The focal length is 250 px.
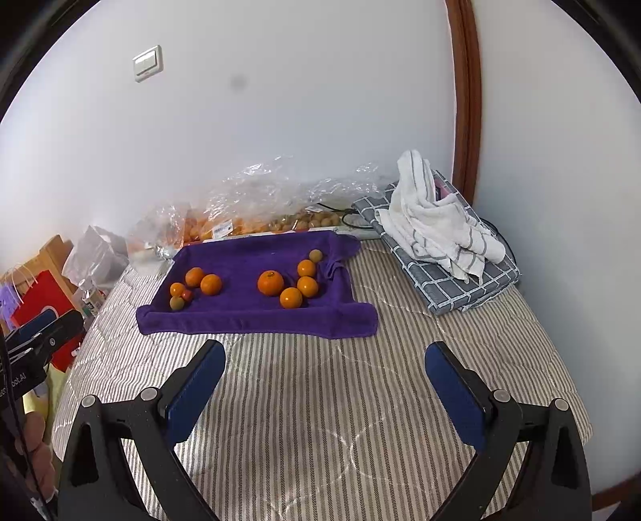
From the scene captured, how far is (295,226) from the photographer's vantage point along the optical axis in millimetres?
540

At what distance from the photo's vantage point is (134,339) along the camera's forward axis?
33.9 centimetres

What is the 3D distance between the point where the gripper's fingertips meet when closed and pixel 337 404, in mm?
172

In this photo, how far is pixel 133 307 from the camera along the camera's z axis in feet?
1.34

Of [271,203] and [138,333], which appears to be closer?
[138,333]

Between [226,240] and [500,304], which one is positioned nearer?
[500,304]

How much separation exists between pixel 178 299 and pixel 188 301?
21mm

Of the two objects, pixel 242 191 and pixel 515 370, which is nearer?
pixel 515 370

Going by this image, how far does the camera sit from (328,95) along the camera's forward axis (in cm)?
46.6

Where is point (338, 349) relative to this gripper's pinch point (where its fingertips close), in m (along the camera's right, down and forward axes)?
(0.017, 0.066, 0.189)

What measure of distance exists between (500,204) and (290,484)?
0.67m

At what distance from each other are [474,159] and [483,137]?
0.235 ft

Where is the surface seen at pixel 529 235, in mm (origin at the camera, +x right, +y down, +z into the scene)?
(440, -82, 394)

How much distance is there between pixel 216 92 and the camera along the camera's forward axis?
0.42 metres

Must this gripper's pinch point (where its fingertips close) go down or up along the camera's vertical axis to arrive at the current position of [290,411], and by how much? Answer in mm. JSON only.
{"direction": "down", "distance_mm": 124}

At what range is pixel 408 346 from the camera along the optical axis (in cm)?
30.8

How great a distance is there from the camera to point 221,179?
0.56 metres

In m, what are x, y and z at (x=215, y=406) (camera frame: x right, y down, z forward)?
(-0.138, 0.168, 0.256)

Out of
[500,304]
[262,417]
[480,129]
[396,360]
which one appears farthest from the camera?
[480,129]

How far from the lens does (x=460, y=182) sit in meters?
0.58

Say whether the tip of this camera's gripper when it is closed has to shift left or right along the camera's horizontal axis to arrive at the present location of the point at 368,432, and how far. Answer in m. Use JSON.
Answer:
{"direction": "right", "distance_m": 0.046}

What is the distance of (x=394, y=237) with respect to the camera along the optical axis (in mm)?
418

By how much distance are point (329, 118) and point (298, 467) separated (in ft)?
2.12

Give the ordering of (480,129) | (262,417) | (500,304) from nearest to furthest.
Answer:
(262,417)
(500,304)
(480,129)

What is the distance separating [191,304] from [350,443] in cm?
34.3

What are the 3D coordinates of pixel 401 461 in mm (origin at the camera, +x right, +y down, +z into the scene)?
(80, 197, 193)

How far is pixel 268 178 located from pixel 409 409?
526 mm
